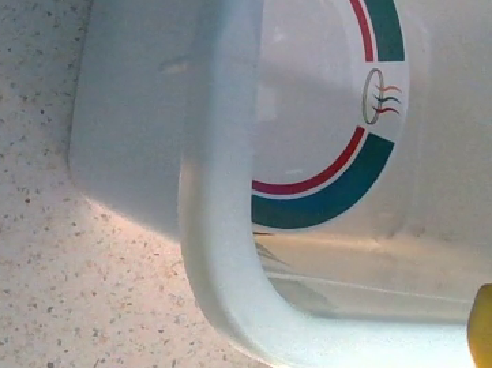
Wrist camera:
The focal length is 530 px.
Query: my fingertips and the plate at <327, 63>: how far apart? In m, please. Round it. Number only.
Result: 0.25
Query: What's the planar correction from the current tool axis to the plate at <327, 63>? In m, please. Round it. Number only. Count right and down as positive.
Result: 0.07, 0.04
